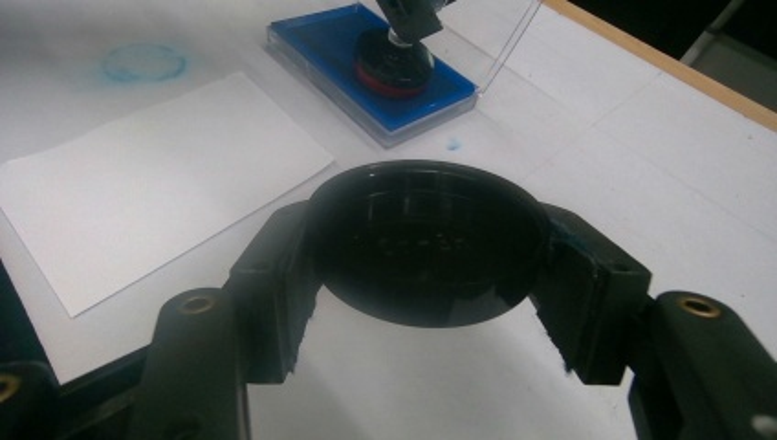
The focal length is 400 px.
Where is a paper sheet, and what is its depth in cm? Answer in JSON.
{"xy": [156, 173], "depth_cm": 20.7}
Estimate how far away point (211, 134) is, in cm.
23.1
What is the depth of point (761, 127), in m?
0.344
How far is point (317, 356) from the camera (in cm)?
16.4
